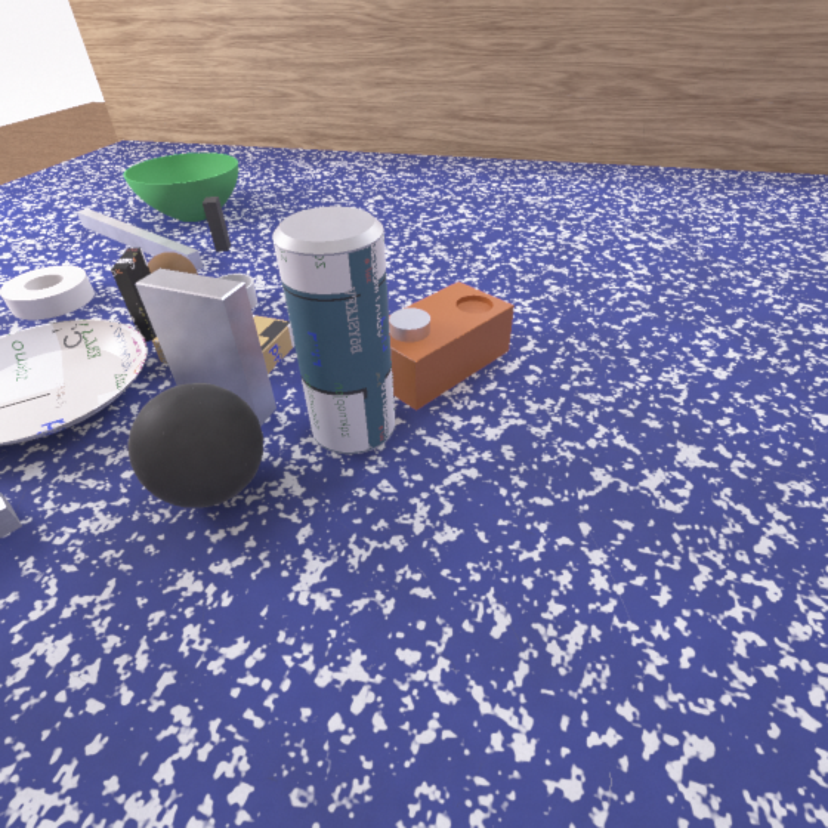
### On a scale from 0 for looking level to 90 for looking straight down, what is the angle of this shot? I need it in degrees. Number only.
41

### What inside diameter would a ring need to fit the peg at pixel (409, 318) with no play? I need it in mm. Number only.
27

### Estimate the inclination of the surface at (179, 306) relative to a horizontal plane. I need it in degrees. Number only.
90

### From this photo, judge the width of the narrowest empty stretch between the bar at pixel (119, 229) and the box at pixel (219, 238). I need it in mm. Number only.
31

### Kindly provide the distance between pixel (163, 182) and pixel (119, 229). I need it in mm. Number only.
119

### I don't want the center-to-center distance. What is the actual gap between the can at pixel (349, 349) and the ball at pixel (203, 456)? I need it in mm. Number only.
30

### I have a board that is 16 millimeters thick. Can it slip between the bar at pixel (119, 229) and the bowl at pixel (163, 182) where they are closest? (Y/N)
Y

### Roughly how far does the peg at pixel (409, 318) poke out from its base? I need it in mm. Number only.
10

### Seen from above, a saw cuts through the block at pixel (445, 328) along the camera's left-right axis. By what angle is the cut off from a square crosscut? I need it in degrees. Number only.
47

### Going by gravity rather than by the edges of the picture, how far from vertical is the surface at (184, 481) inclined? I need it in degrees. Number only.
11

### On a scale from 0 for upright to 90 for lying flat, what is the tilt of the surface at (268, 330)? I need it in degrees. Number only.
90

